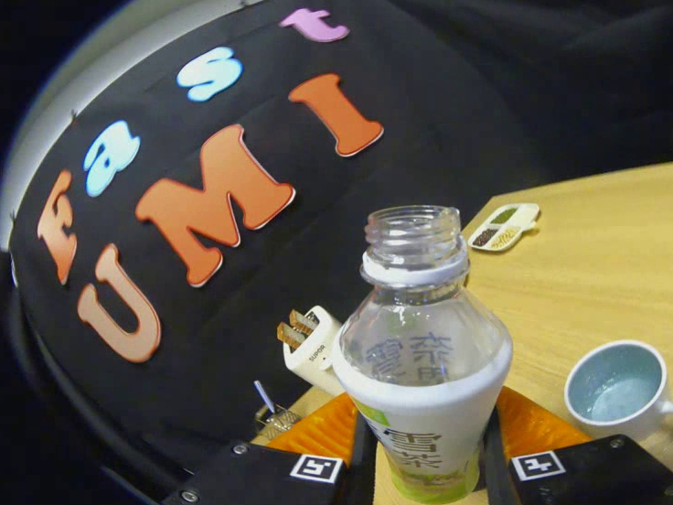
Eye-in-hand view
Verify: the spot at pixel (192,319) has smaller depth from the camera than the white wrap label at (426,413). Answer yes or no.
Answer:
No.
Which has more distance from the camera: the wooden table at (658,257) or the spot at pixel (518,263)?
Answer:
Farther: the spot at pixel (518,263)
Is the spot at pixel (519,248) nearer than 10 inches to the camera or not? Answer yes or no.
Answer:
No.
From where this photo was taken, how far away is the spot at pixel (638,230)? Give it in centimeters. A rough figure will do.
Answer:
Maybe 28 centimeters.
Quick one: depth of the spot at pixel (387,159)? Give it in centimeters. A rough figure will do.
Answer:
Roughly 81 centimeters from the viewpoint.
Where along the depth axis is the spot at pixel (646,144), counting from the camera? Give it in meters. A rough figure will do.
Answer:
About 0.44 meters.
